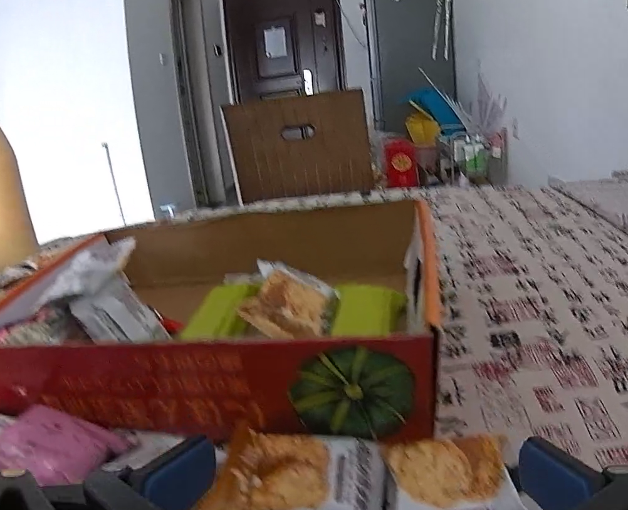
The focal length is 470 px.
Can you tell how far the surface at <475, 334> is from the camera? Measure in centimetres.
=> It's about 30.7 cm away.
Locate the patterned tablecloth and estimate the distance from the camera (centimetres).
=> <618, 348>, 26.2 cm
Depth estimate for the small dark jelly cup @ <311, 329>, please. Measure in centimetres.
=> I don't see the small dark jelly cup anywhere in the frame.
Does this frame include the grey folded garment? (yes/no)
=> No.
